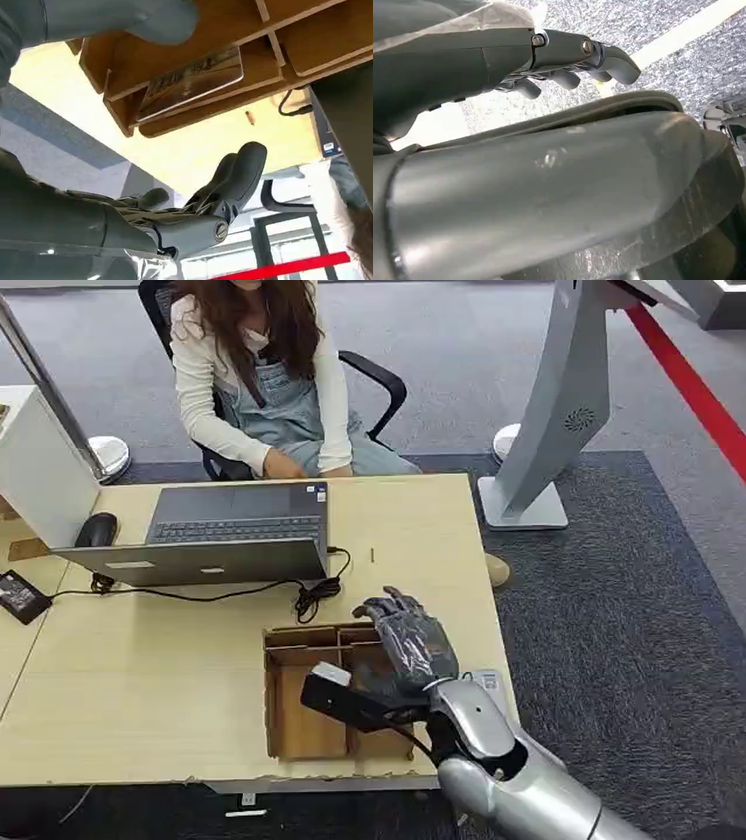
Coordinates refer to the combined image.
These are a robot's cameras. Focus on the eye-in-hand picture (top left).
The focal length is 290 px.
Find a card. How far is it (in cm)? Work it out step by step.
Location: (192, 81)
Endpoints: (139, 106), (241, 59)
Size in the image = √((241 - 139)² + (106 - 59)²) = 112 px
Physical size ≈ 5.7 cm
Distance from the camera = focal length · physical size / size in the image = 290 · 5.7 / 112 = 14.8 cm
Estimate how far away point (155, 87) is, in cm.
16.0
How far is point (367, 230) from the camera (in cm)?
78.1
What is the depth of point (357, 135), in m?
0.26
